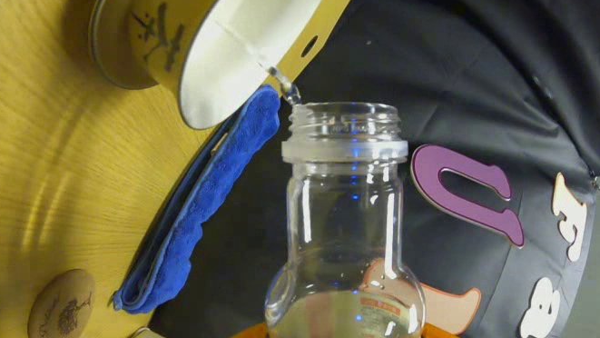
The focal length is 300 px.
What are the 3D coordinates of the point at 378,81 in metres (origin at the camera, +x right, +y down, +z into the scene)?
(0.218, -0.295, 0.797)

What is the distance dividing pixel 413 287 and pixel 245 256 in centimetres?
48.2

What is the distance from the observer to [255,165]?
62.3cm

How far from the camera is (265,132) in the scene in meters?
0.49

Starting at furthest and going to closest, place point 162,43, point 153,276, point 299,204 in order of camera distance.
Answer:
point 153,276 → point 299,204 → point 162,43

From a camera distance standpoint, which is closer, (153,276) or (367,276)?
(367,276)

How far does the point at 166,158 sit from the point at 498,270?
0.82 meters

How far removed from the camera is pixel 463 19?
2.568 feet

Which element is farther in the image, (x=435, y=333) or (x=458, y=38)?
(x=458, y=38)

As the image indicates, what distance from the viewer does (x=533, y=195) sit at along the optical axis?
779 millimetres

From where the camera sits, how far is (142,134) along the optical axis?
0.20 m

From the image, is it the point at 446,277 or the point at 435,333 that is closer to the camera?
the point at 435,333

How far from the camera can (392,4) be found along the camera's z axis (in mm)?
829

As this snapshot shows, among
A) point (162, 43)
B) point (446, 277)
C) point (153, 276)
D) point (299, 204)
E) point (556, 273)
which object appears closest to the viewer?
point (162, 43)

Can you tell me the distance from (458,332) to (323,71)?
0.85m

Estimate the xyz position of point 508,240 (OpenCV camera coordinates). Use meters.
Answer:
(0.561, 0.212, 0.620)

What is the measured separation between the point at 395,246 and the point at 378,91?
0.76m

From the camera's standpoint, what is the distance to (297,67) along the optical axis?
66.0 cm

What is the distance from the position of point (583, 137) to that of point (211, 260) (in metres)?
1.52

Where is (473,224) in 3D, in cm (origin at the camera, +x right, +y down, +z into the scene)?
(44.3, 15.8, 64.1)

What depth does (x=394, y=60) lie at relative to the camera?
84.2 cm

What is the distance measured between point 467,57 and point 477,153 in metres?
0.40

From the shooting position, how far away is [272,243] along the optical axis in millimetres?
552
